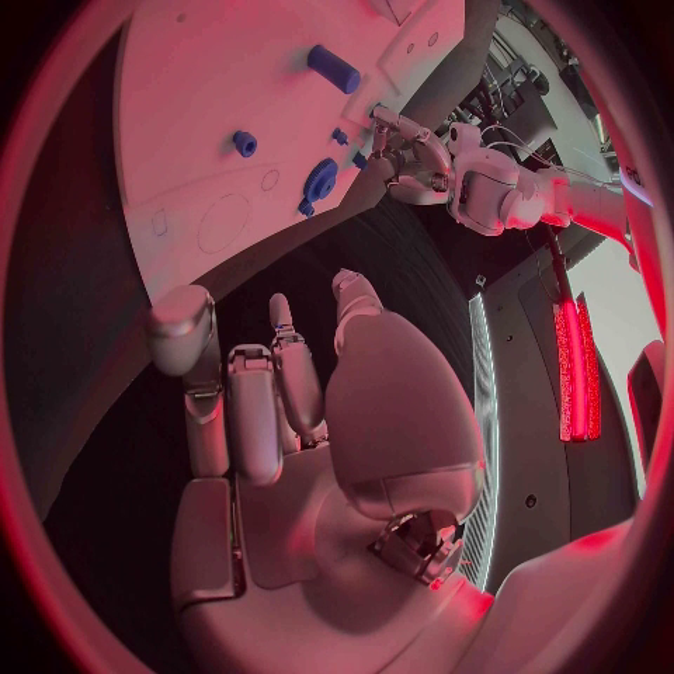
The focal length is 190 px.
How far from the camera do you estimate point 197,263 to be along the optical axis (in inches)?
6.59

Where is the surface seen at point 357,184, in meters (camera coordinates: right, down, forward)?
(0.063, -0.300, 0.409)

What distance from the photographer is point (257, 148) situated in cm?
12.4

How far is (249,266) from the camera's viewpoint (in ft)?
0.965

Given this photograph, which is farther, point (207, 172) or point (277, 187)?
point (277, 187)

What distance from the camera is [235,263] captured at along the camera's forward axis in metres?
0.249

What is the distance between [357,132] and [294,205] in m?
0.131

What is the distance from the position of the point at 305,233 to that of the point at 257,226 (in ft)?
0.623

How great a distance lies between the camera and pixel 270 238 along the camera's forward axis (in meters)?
0.285

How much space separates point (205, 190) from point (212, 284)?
0.139 meters

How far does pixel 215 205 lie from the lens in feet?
0.446

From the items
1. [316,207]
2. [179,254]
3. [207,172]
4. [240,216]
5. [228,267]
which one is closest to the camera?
[207,172]

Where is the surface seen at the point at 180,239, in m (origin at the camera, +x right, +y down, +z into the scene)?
(-0.132, -0.067, 0.125)

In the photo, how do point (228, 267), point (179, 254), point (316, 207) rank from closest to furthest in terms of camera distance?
1. point (179, 254)
2. point (228, 267)
3. point (316, 207)

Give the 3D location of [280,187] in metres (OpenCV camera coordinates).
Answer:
(-0.062, -0.144, 0.197)

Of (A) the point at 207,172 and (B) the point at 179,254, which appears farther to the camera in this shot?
(B) the point at 179,254

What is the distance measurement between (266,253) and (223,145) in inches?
8.83

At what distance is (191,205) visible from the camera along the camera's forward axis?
4.43 inches

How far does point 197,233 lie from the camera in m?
0.139

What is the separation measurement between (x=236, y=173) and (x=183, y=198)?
0.050m

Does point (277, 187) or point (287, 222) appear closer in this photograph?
point (277, 187)

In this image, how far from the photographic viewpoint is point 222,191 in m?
0.131

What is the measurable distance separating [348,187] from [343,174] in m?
0.095
